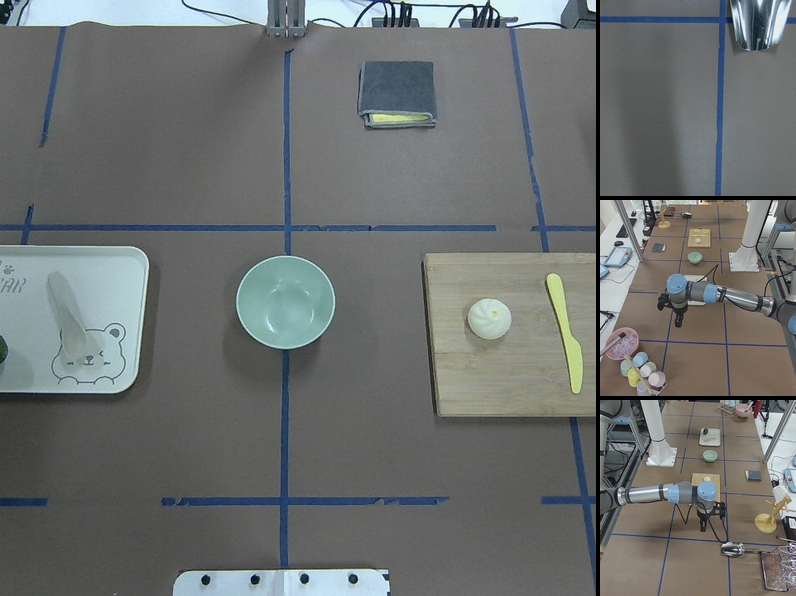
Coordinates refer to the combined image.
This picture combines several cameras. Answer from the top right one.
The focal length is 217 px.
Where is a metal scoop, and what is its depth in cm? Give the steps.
Position in the image: (761, 4)
Endpoints: (731, 10), (789, 10)
Size in the image = 789 - 731 = 58 px
Physical size ≈ 8.4 cm
Distance from the camera = focal length · physical size / size in the image = 217 · 8.4 / 58 = 31.4 cm
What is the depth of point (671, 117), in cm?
36.6
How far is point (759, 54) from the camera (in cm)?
35.6
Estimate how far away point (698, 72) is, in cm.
36.1
